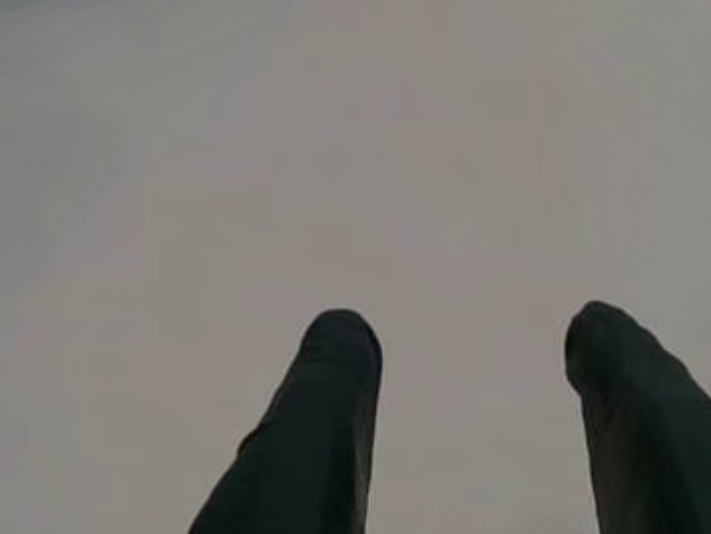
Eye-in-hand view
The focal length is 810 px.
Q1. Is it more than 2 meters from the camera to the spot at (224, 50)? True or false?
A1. false

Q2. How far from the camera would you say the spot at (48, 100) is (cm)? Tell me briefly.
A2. The depth of the spot at (48, 100) is 87.3 centimeters.

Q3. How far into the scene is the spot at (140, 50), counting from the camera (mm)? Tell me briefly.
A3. The camera sees the spot at (140, 50) at a depth of 920 millimeters.

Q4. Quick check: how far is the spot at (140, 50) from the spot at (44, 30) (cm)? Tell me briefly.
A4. As the crow flies, the spot at (140, 50) to the spot at (44, 30) is 15.1 centimeters.

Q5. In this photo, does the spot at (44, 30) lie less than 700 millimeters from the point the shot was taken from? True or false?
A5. false

